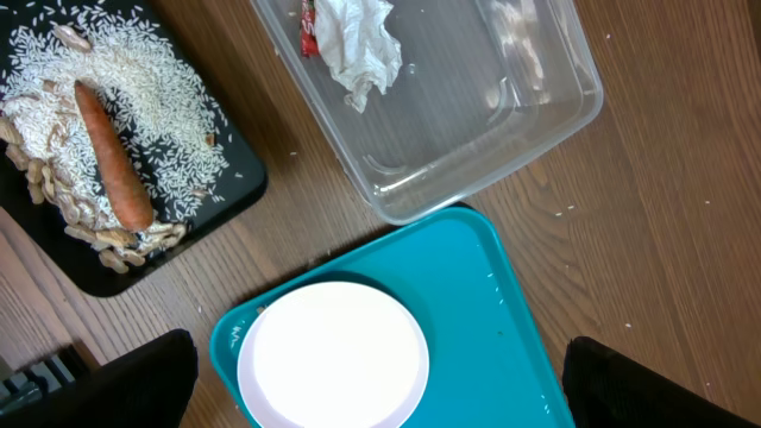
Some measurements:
Prompt: how much further does the gripper need to advance to be level with the black tray located at 73,255
Response: Roughly 8.3 inches

Prompt: As seen by the hand camera, should the hand move up or down to line up on the red wrapper located at 310,49?
Response: Up

Prompt: Estimate how far the red wrapper located at 310,49 sits to the left or right of the gripper tips.
Response: Left by 2.3 inches

Prompt: Is the black tray located at 73,255 on the gripper's right or left side?
Response: Left

Prompt: Could you estimate how far the carrot located at 125,189 is from the fingertips of the gripper?
Response: Roughly 12.0 inches

